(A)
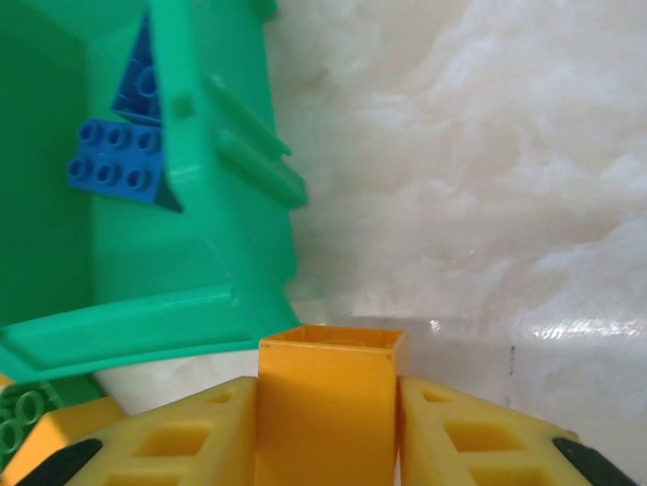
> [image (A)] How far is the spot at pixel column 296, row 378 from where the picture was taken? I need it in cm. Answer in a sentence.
The spot at pixel column 296, row 378 lies at roughly 8.8 centimetres from the camera.
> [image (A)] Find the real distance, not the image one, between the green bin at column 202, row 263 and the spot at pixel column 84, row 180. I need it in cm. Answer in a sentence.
The distance separating the green bin at column 202, row 263 and the spot at pixel column 84, row 180 is roughly 6.6 centimetres.
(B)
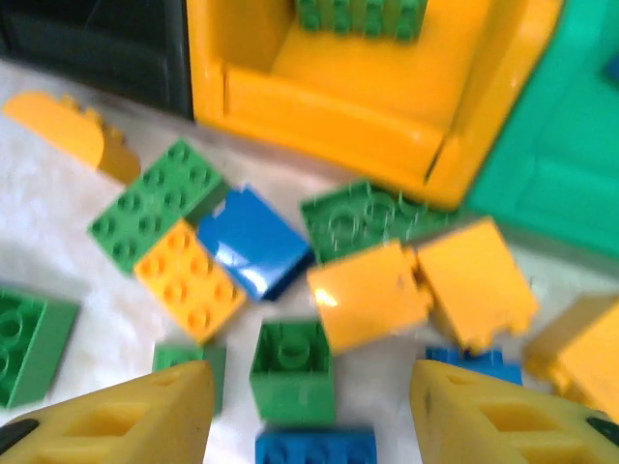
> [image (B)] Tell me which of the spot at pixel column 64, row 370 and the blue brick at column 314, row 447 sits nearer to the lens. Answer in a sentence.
When the spot at pixel column 64, row 370 and the blue brick at column 314, row 447 are compared by distance to the camera, the closer is the blue brick at column 314, row 447.
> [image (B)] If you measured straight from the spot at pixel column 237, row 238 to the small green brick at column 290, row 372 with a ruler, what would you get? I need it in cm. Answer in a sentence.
A straight line from the spot at pixel column 237, row 238 to the small green brick at column 290, row 372 would be 5.8 centimetres long.
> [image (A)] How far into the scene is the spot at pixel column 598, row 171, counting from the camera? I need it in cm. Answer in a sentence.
The spot at pixel column 598, row 171 has a depth from the camera of 12.9 centimetres.
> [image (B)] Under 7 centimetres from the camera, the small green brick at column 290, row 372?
No.
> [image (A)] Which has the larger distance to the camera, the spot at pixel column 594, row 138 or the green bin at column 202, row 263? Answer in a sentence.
Comparing the green bin at column 202, row 263 and the spot at pixel column 594, row 138, the more distant object is the green bin at column 202, row 263.
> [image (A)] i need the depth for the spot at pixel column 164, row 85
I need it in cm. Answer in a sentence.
The distance from the camera to the spot at pixel column 164, row 85 is 9.3 centimetres.
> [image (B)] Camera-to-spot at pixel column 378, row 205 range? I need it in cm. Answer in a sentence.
Seen from the camera, the spot at pixel column 378, row 205 lies at a depth of 16.5 centimetres.
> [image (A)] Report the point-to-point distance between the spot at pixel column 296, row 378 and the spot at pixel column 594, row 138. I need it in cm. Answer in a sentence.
Measured point to point, the spot at pixel column 296, row 378 and the spot at pixel column 594, row 138 are 12.3 centimetres apart.
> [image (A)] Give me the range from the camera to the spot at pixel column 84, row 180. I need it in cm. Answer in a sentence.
The spot at pixel column 84, row 180 sits 17.5 centimetres from the camera.
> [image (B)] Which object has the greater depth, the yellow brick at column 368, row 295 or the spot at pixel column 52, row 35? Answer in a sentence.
Between the spot at pixel column 52, row 35 and the yellow brick at column 368, row 295, the one that lies farther from the camera is the spot at pixel column 52, row 35.
